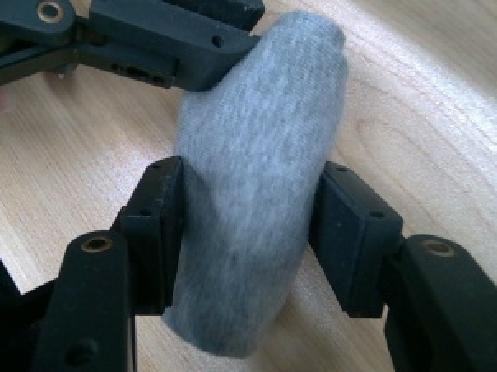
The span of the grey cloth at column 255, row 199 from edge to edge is 31 mm.
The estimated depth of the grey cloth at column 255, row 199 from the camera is 75 mm.
